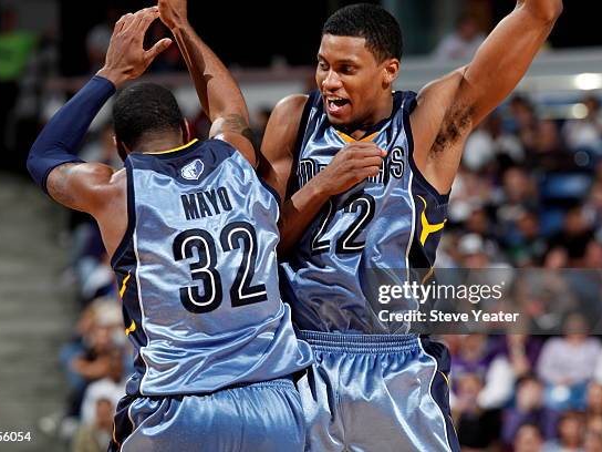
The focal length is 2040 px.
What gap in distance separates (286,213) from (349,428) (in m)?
0.84

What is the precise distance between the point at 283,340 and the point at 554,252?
32.4 feet

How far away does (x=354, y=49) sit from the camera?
24.4 feet

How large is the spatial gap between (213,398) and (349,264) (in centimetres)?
92

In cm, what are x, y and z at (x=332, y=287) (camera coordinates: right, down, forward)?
(12, 22, 747)

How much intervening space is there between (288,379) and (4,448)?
8.76m

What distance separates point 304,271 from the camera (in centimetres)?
758

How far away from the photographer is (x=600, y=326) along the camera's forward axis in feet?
48.5

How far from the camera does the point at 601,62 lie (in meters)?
23.4

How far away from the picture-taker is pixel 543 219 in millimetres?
19068

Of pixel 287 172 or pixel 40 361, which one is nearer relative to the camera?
pixel 287 172

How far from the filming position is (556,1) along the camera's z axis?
747cm

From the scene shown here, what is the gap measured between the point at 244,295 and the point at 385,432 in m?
0.83

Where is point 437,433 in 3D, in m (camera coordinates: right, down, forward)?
(0.50, 0.76, 7.44)

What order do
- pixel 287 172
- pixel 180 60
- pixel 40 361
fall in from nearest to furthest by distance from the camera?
pixel 287 172
pixel 40 361
pixel 180 60

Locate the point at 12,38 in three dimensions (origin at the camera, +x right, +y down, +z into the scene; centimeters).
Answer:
(-353, -230, 2506)

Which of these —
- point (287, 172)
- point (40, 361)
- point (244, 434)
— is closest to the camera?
point (244, 434)

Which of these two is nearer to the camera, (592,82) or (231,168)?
(231,168)

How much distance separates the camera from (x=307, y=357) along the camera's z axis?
287 inches

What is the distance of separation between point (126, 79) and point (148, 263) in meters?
1.09

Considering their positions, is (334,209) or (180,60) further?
(180,60)

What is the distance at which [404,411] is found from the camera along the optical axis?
740 centimetres

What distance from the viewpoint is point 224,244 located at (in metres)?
6.95
